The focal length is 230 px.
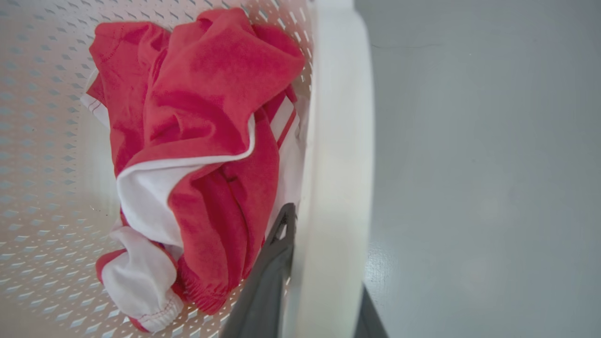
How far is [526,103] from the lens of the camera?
0.495 ft

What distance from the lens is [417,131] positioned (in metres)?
0.170

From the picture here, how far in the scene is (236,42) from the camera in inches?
3.94

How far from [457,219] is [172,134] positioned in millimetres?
195

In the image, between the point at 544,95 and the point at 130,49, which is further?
the point at 130,49

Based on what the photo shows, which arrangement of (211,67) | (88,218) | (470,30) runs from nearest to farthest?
(211,67)
(470,30)
(88,218)

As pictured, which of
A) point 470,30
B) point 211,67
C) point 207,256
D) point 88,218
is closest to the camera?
point 211,67

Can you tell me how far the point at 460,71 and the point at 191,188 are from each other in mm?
192

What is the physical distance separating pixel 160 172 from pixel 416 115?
0.170m

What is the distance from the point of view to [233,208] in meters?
0.142

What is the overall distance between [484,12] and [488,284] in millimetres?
195

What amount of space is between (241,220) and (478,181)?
0.551 feet

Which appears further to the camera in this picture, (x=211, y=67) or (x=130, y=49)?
(x=130, y=49)

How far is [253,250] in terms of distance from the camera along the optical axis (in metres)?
0.160

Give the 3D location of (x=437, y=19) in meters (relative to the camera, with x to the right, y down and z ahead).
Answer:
(0.098, -0.120, 0.160)

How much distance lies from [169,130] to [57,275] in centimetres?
15.3

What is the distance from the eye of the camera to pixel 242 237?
0.492ft

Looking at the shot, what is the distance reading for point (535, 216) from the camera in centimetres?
15.6

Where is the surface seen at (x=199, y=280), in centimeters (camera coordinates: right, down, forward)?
(-6.1, 5.7, 14.1)

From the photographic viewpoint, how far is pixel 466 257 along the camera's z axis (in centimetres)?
17.0

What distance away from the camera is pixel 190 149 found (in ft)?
0.357

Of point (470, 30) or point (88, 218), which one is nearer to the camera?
point (470, 30)

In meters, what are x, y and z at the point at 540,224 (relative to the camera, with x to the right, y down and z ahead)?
(0.169, 0.026, 0.155)
